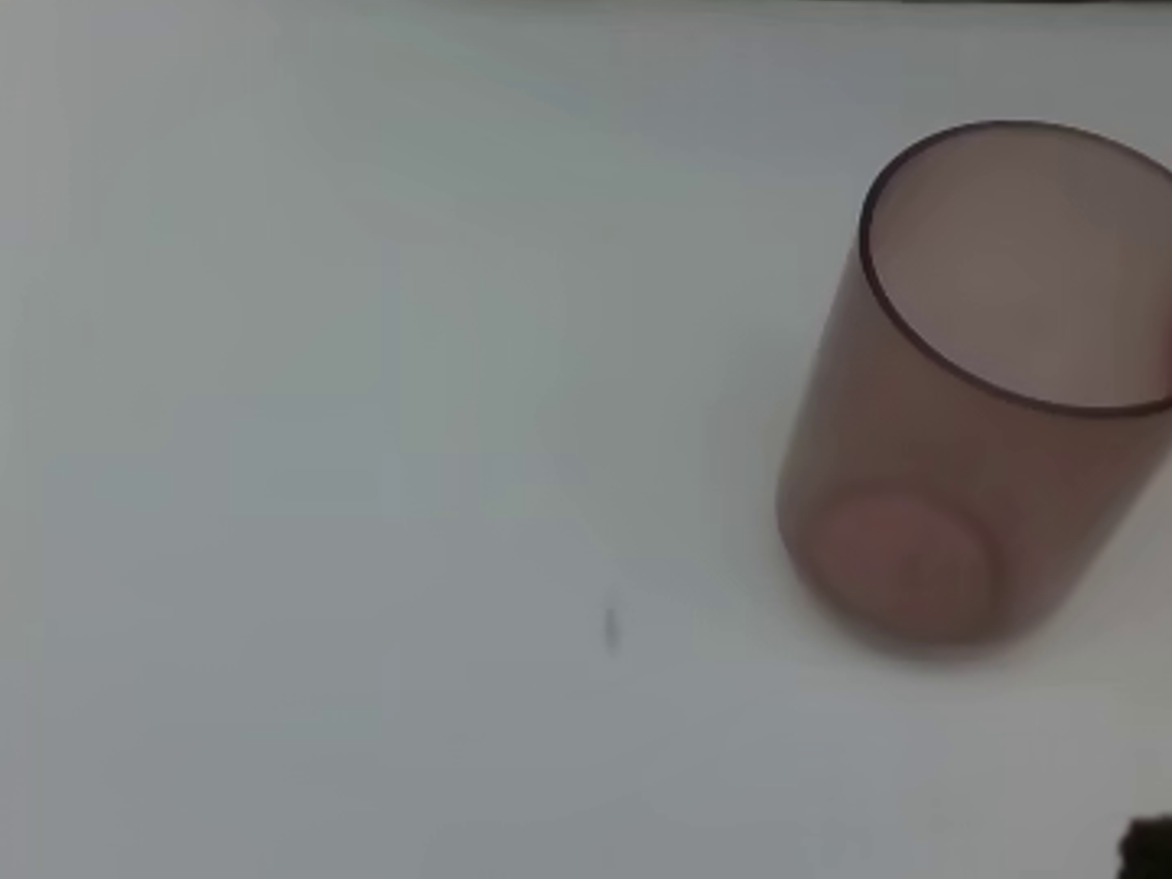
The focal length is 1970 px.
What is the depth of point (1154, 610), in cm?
44.6
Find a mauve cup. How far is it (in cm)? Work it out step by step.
Location: (1043, 301)
Opposite edges: (820, 594), (1138, 157)
Span in pixels = √((1138 − 820)² + (594 − 157)²) = 540 px
Physical span ≈ 11.3 cm
Distance from the camera = focal length × physical span ÷ span in pixels = 1970 × 11.3 ÷ 540 = 41.2 cm
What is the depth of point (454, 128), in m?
0.531
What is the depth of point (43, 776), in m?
0.409
